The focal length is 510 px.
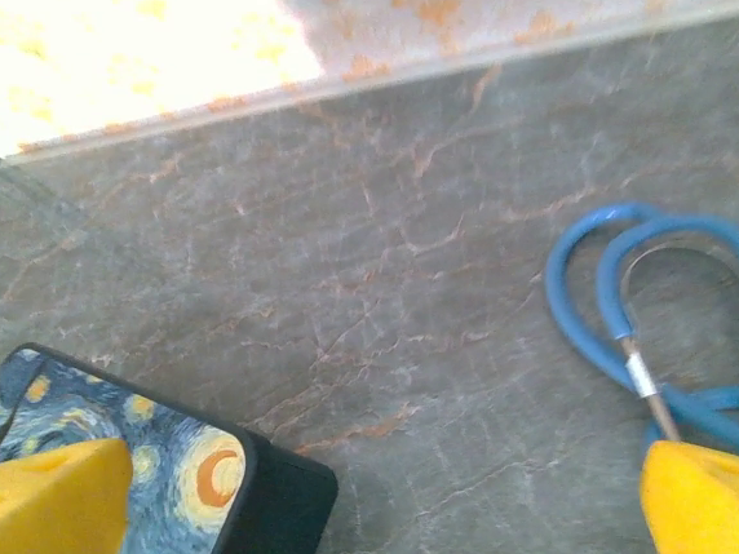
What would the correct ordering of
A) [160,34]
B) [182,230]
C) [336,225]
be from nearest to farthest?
[336,225]
[182,230]
[160,34]

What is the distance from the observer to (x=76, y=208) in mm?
461

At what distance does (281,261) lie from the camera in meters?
0.330

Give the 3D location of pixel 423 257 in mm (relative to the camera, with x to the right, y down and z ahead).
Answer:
(31, -11, 289)

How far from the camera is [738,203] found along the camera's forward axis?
0.767 feet

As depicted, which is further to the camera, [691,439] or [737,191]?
[737,191]

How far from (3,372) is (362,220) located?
0.690 ft

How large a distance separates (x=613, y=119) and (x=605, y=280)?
125mm

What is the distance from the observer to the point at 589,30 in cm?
33.1

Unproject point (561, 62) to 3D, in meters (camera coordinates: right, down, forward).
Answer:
(0.124, -0.139, 0.321)

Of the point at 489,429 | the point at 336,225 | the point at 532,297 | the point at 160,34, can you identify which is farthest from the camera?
the point at 160,34

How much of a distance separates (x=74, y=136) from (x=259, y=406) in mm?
419

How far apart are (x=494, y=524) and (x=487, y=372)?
6.7 cm

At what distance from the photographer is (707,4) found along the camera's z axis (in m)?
0.302

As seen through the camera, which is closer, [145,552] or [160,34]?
[145,552]

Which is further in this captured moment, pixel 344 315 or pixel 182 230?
pixel 182 230

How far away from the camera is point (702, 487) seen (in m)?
0.075

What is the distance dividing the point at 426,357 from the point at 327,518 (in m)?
0.090

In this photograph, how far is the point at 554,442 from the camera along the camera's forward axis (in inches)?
8.51

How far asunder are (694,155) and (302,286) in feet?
0.749

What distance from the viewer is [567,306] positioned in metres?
0.237

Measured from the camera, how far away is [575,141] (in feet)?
0.942

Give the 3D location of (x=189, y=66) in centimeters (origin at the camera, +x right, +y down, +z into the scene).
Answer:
(-15.8, -18.5, 44.5)
